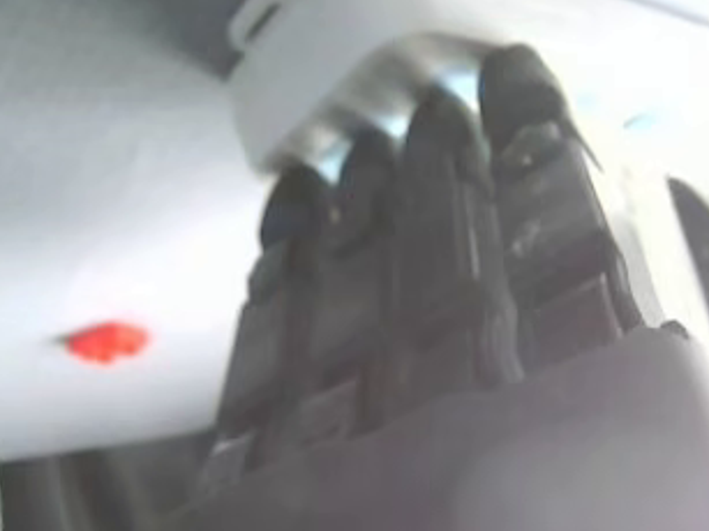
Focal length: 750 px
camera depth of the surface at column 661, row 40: 22 cm
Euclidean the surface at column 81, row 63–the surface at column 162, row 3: 3 cm
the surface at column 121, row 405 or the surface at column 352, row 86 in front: the surface at column 352, row 86
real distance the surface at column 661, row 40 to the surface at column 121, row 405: 52 cm
